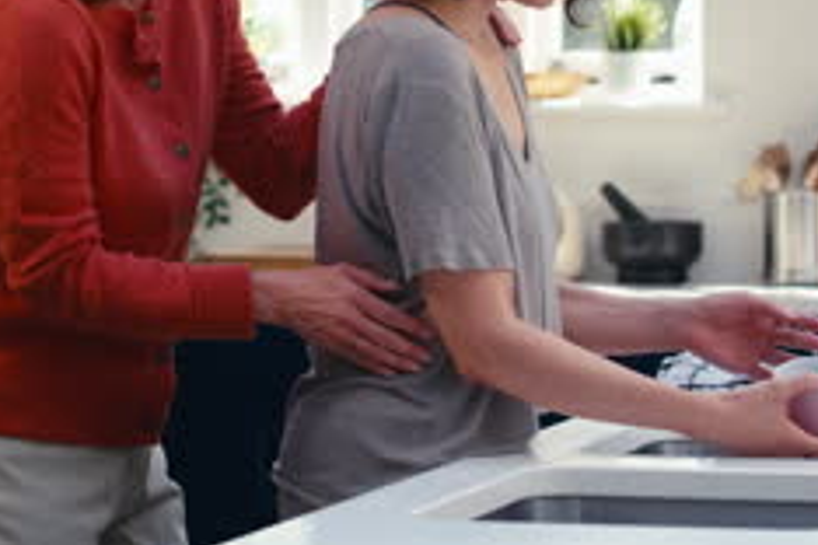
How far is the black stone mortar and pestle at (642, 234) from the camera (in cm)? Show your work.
Edge pixels: (617, 185), (618, 282)
True span ≈ 19.7 cm
Apparent span = sqrt((618 - 617)^2 + (282 - 185)^2) = 97 px
Focal length ≈ 2560 px
Distance from the camera = focal length * true span / apparent span = 2560 * 19.7 / 97 = 519.9 cm
